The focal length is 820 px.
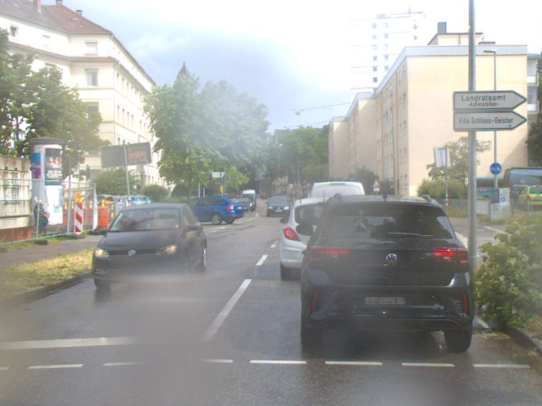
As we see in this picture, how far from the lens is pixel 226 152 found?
67.5 meters

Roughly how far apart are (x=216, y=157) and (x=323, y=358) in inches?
2277

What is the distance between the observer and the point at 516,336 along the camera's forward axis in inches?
360

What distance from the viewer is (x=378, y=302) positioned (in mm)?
7817

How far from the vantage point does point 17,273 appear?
15.7 m

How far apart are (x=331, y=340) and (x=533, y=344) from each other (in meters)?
2.30

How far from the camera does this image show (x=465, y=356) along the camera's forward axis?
25.6 ft

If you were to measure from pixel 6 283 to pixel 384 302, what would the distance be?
8765mm

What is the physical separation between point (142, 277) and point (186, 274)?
0.78 m

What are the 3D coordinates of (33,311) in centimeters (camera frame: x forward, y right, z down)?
(1244, -354, 154)

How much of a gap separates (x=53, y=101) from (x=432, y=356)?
3613 cm

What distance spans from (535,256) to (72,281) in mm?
9576

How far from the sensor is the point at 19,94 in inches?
1619

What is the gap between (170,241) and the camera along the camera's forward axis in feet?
49.2

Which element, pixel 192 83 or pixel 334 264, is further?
pixel 192 83

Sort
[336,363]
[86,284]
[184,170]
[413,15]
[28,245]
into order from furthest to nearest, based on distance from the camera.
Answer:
[184,170], [28,245], [413,15], [86,284], [336,363]

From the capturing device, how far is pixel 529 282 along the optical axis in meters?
9.49

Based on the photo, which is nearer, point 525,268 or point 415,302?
point 415,302

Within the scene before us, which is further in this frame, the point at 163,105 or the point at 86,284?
the point at 163,105

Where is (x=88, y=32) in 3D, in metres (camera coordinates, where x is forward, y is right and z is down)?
(77.98, -17.13, -15.32)

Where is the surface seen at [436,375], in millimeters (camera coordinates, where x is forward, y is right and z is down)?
(7635, 1559, 1560)

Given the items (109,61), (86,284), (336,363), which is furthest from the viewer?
(109,61)

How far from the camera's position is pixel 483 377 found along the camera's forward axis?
24.7ft
